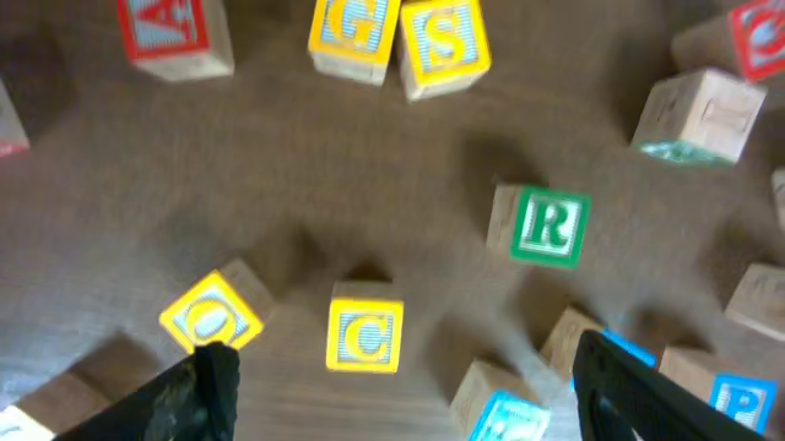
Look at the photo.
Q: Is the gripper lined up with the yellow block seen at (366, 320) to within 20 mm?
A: no
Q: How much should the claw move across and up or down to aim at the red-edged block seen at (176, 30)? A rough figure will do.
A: left by 79 mm / up by 71 mm
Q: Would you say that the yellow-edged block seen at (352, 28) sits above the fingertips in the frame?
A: yes
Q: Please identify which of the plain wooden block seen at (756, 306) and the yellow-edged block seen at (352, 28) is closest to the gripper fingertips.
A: the yellow-edged block
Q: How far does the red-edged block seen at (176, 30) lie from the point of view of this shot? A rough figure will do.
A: approx. 145 mm
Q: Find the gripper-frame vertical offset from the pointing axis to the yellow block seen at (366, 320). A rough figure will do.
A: down by 36 mm
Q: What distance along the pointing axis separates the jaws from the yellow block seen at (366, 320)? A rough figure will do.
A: approx. 57 mm
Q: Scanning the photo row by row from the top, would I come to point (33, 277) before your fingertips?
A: yes
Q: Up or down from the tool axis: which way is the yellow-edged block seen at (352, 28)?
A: up
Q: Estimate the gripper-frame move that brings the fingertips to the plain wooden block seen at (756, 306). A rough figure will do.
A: right by 178 mm / down by 50 mm / forward by 84 mm
